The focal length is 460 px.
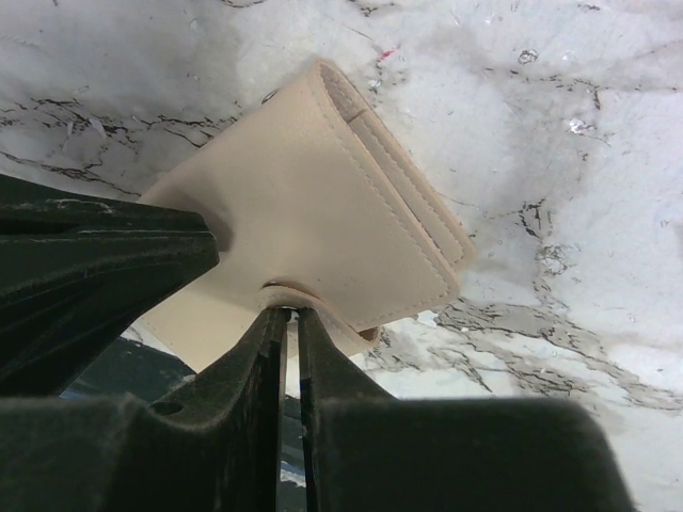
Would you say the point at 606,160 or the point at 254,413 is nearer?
the point at 254,413

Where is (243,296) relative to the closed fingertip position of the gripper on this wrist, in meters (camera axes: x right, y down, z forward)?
(-0.016, -0.007, 0.003)

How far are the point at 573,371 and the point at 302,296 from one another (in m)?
0.108

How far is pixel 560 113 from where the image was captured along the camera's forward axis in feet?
0.390

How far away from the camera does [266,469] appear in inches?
4.01

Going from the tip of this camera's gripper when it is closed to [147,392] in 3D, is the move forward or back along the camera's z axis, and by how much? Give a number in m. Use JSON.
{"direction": "forward", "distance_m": 0.074}

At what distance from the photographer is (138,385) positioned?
22.0cm

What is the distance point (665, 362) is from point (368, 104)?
138 millimetres

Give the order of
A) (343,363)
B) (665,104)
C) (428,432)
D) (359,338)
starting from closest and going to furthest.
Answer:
(428,432), (343,363), (665,104), (359,338)

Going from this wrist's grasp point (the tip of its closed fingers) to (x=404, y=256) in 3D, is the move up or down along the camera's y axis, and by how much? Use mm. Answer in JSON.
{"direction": "up", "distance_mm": 20}

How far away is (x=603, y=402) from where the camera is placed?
0.185m

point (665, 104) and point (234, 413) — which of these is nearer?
point (234, 413)

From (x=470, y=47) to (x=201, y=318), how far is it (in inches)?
4.67

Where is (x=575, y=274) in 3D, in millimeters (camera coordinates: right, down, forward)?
(73, 6, 149)

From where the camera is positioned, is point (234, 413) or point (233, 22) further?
point (233, 22)

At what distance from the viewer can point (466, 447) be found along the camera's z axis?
0.032m

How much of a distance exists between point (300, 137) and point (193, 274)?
0.049 meters

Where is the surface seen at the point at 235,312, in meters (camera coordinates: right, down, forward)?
(-0.037, 0.019, 0.158)

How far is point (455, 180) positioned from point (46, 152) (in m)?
0.127

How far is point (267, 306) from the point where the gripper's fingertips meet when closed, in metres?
0.009

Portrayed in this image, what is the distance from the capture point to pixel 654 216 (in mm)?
134

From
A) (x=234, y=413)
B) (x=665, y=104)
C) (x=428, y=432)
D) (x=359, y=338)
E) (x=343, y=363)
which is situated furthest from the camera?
(x=359, y=338)

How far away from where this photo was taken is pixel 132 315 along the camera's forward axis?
12.0 cm

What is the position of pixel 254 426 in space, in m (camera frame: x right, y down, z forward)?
(-0.016, 0.031, 0.083)

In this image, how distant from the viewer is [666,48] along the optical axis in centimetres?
10.8

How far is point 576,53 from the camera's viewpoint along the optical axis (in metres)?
0.110

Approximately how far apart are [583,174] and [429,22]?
58mm
